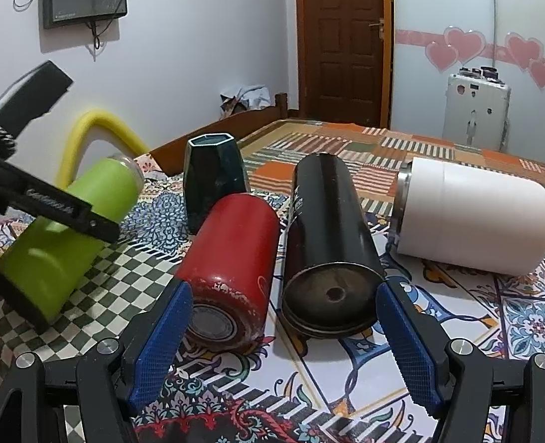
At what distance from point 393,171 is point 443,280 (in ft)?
2.388

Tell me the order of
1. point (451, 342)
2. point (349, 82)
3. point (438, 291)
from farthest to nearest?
point (349, 82) > point (438, 291) > point (451, 342)

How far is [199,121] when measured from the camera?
1.840 meters

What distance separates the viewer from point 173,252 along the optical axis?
0.928 ft

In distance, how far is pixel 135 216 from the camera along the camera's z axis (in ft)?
1.147

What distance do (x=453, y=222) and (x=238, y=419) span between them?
0.638 feet

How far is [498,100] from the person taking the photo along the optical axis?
1232 mm

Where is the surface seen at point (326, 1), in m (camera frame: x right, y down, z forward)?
(0.471, -1.980, 2.238)

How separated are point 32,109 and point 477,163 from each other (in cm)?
121.3

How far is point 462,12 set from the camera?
135.3 centimetres

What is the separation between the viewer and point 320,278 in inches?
6.75

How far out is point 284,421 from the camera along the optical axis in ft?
0.458

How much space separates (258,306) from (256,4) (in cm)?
255.0

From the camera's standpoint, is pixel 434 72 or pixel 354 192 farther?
pixel 434 72

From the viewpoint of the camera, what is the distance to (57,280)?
0.177 metres

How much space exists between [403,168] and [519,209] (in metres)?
0.102

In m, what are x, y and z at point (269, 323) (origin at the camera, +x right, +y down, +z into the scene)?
(-0.002, 0.070, 0.203)

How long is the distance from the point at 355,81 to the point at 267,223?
2.712m

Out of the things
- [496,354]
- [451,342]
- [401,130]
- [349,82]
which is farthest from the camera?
[349,82]

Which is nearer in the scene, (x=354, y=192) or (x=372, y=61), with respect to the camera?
(x=354, y=192)

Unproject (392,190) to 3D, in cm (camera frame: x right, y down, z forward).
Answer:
(32.0, -8.3, 78.3)

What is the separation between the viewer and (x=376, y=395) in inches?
5.83

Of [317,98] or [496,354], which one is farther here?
[317,98]
